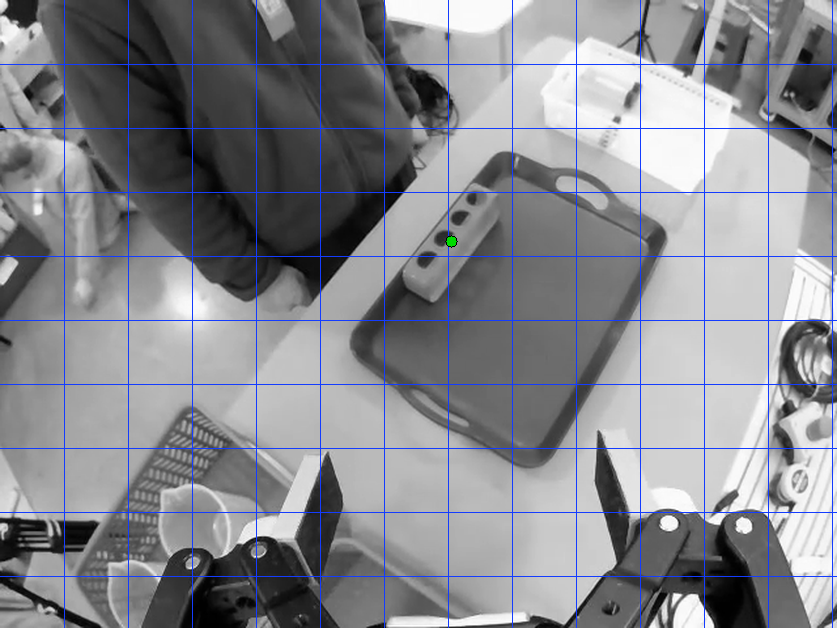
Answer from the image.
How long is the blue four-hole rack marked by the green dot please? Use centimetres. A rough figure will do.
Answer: 18 centimeters
